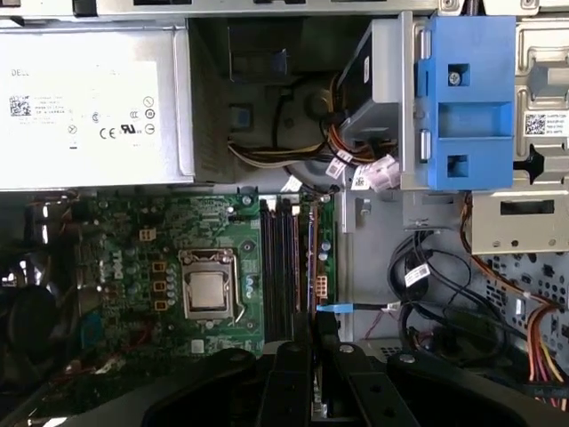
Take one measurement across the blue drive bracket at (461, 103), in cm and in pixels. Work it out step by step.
True span ≈ 4.4 cm
Opposite edges: (418, 103), (514, 103)
Span in pixels = 514 - 418 = 96 px
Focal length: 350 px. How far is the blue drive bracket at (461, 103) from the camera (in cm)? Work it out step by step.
Distance = focal length · true span / span in pixels = 350 · 4.4 / 96 = 16.0 cm
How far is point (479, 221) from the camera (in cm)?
18.1
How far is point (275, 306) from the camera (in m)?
0.326
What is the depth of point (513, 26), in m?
0.164
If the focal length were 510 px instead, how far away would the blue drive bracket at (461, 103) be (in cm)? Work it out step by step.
Distance = focal length · true span / span in pixels = 510 · 4.4 / 96 = 23.4 cm
